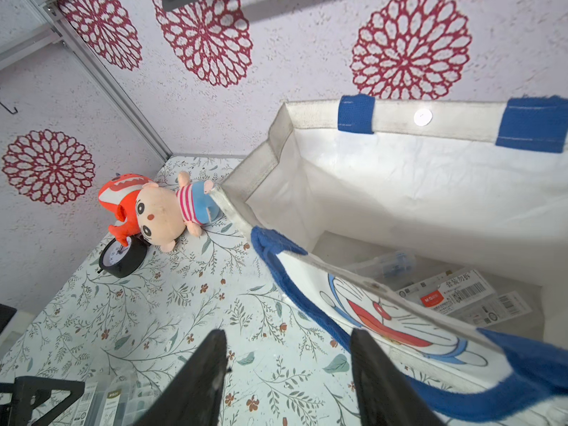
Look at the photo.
With pixel x growing to the right, is the gripper's x-coordinate larger or smaller than the blue handle's in the camera image?
=> Smaller
Someone sharing the camera's viewpoint is told to glance toward the blue handle. With 12 o'clock straight ahead, should they glance nearer 3 o'clock or 9 o'clock?
=> 3 o'clock
